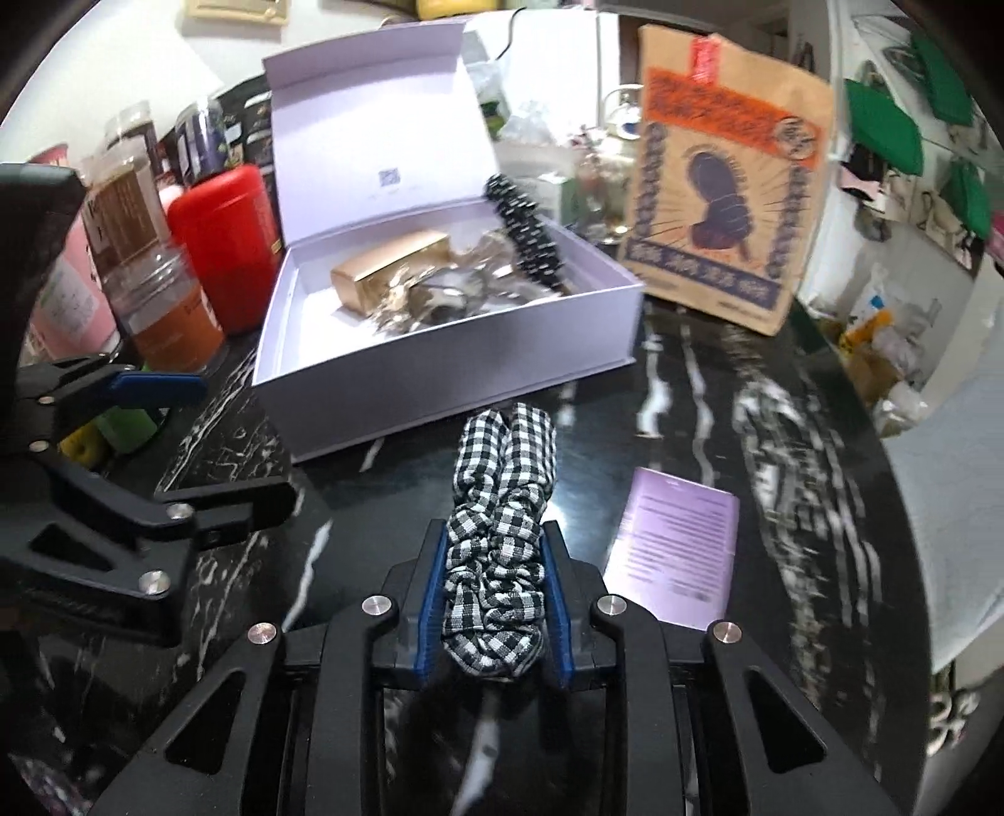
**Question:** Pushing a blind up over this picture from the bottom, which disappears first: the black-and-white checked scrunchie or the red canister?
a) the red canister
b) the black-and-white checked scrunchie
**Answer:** b) the black-and-white checked scrunchie

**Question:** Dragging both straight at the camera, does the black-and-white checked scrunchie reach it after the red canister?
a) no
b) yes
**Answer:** a) no

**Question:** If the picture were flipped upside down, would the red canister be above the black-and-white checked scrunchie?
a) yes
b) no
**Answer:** b) no

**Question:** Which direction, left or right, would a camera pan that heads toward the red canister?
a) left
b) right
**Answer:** a) left

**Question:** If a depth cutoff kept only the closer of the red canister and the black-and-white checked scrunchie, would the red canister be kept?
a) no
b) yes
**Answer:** a) no

